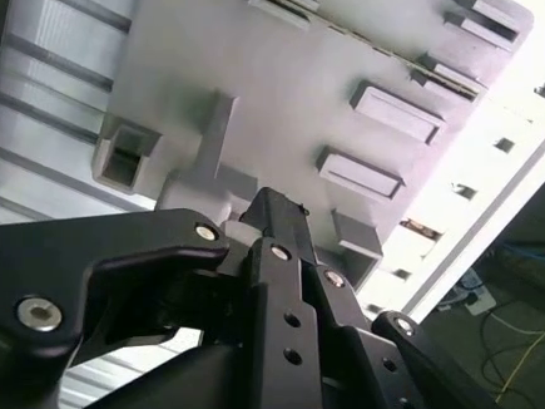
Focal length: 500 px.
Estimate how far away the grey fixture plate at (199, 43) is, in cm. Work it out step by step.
Actual size ≈ 21.7 cm
Opposite edges: (131, 28), (463, 125)
Size in pixels = √((463 - 131)² + (125 - 28)²) = 346 px
Depth = focal length · actual size / size in pixels = 500 · 21.7 / 346 = 31.4 cm
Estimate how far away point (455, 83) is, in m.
0.284
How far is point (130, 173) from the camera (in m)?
0.318
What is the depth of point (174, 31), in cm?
29.7
